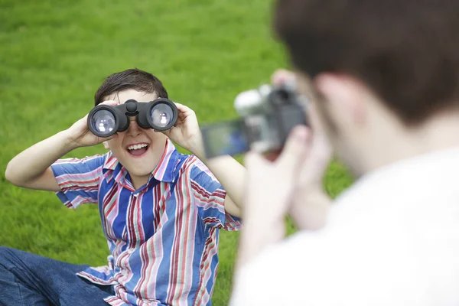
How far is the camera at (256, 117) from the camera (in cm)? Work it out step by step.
Endpoints: (201, 132), (306, 112)
Actual size ~ 15.5 cm
Size in the image = sqrt((306 - 201)**2 + (132 - 112)**2) = 107 px
Focal length ~ 1050 px
Distance from the camera = focal length * actual size / size in the image = 1050 * 15.5 / 107 = 152.1 cm
